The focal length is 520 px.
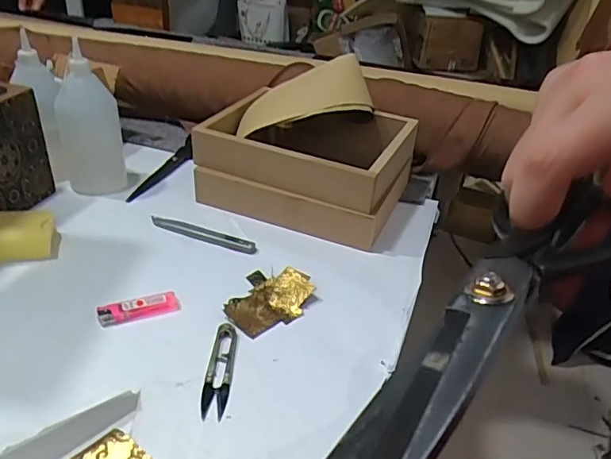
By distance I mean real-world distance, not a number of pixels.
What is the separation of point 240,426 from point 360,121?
0.44m

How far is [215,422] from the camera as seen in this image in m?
0.42

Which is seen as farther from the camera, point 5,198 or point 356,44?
point 356,44

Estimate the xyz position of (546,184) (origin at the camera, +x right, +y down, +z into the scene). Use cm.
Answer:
(9.4, -1.7, 20.2)

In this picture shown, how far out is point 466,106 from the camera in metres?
0.79

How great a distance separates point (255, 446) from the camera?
40.9cm

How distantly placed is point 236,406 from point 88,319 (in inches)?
7.17

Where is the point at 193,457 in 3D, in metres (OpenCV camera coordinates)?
(-0.086, 0.174, 0.397)

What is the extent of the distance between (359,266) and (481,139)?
0.30 m

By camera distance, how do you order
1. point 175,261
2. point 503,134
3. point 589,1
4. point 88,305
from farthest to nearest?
point 589,1 > point 503,134 > point 175,261 > point 88,305

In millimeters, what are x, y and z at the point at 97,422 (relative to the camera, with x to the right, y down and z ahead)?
(-162, 150, 403)

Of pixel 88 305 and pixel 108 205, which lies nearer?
pixel 88 305

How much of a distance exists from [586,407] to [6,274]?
133.5 cm

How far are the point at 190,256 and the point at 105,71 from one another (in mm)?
362

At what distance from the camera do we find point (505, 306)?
0.549 ft

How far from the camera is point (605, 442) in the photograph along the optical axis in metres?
1.27

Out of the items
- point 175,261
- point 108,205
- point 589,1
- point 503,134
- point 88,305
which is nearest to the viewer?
point 88,305

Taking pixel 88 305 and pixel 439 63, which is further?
pixel 439 63

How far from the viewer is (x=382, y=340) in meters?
0.51

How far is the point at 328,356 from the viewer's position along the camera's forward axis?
49.6 cm

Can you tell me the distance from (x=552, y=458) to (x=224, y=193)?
3.525ft

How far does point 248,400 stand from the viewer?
17.41 inches

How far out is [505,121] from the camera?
2.484 ft
